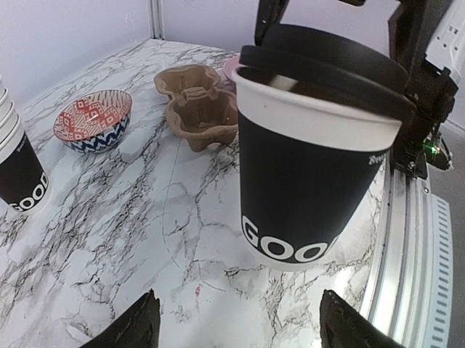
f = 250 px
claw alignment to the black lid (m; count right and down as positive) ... (0.031, -0.093)
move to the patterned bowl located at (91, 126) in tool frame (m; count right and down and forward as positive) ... (-0.226, -0.025, 0.267)
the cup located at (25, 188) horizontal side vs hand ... left
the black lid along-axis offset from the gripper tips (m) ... 0.019
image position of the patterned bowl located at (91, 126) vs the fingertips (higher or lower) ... higher
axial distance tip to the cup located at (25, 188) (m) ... 0.122
